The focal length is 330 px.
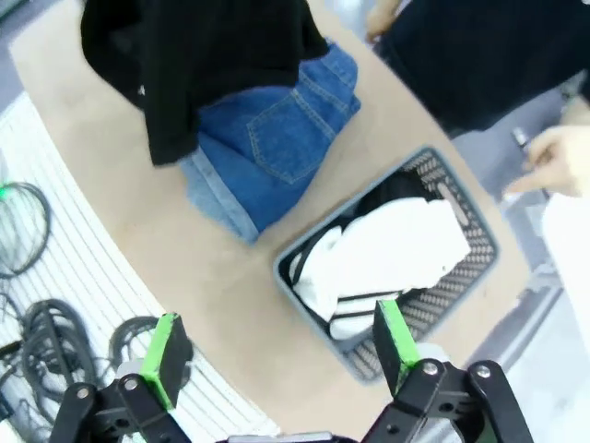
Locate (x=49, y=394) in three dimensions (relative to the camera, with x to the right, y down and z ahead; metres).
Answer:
(-0.558, 0.374, 0.547)

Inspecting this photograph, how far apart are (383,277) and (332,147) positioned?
0.26 m

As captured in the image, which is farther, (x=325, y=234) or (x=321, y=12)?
(x=321, y=12)

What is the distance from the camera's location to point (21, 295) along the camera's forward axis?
1.914ft

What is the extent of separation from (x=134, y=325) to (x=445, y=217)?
23.86 inches

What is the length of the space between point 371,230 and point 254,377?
306 mm

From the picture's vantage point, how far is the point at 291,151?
521 millimetres

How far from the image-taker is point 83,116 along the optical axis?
506 mm

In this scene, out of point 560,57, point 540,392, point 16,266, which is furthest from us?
point 540,392

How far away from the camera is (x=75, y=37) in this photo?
51.3 cm

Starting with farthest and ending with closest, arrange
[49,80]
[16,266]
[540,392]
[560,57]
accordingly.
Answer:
[540,392] → [16,266] → [49,80] → [560,57]

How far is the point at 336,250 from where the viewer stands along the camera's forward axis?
43.2 cm

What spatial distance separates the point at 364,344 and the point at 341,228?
21.4 cm

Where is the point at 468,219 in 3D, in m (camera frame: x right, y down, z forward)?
(0.279, -0.017, 0.490)

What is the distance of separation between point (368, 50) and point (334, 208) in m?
0.34

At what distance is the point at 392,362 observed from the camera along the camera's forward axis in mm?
107

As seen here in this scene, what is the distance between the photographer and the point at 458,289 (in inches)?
18.66

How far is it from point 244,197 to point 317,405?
0.37 metres

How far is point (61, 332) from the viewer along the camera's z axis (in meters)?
0.57

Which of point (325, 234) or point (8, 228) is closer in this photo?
point (325, 234)

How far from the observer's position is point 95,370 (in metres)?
0.58

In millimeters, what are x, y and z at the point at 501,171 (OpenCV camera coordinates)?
(1161, -328, 1627)

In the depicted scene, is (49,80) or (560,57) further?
(49,80)
